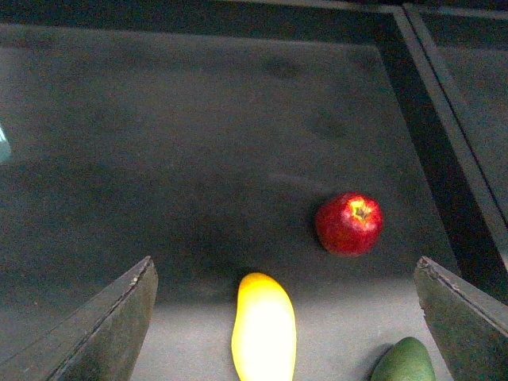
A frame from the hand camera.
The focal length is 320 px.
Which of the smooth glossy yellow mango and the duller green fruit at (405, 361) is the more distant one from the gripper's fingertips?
the duller green fruit
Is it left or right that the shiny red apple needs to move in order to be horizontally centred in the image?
left
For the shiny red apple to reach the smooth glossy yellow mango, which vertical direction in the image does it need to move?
down
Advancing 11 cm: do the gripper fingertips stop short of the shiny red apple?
yes
